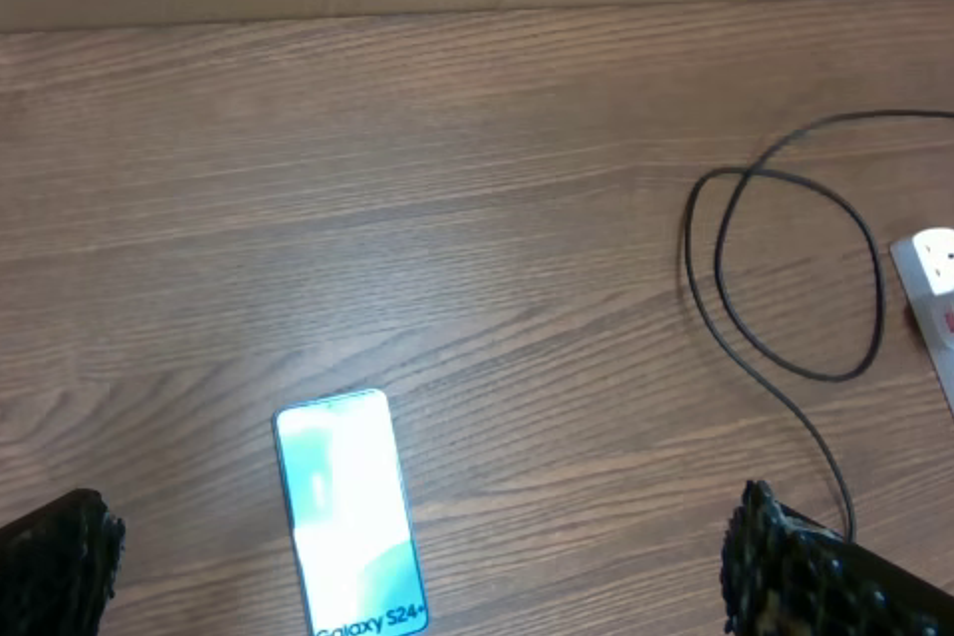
> What's the distance from the claw tips to the phone at column 337, row 447? [meters] No need to be exact.
0.35 metres
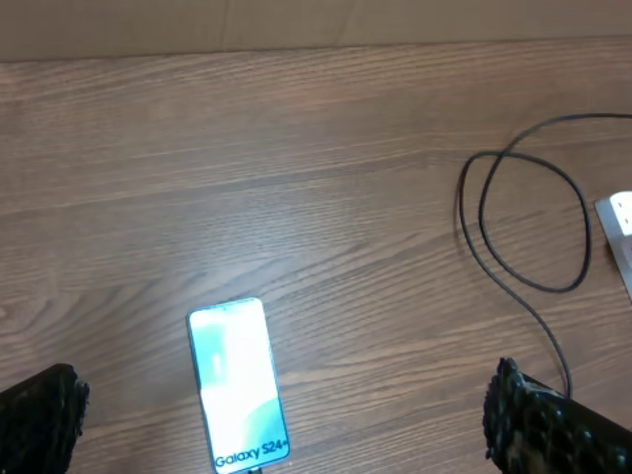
> What's the distance from the claw tips to the phone at column 229, row 336? [meters] No need to be exact.
0.35 metres
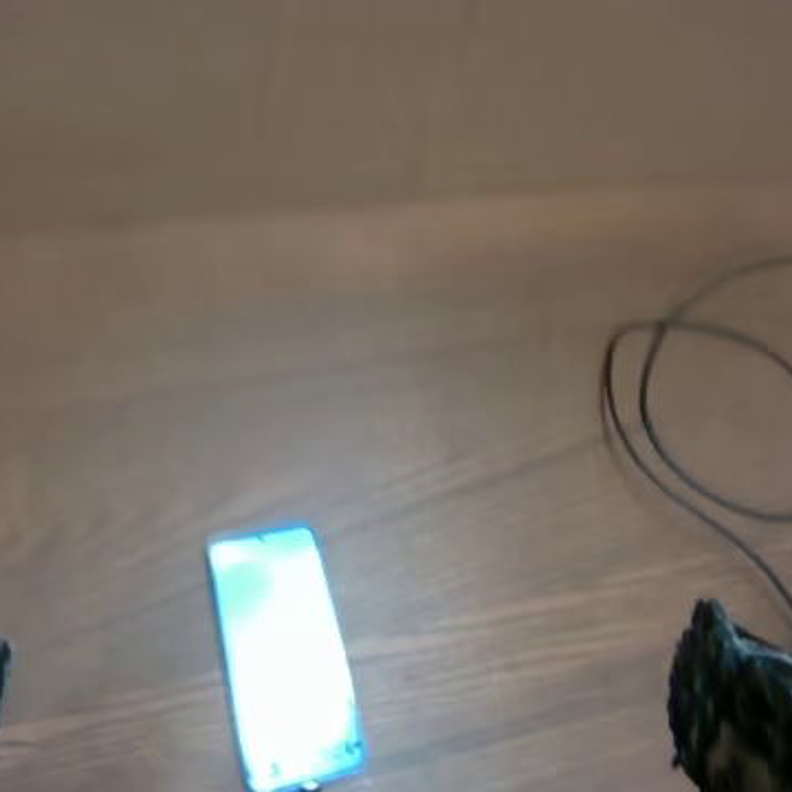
> What's the distance from the claw tips to the phone at column 298, row 724? [meters] No need to be exact.
0.39 metres
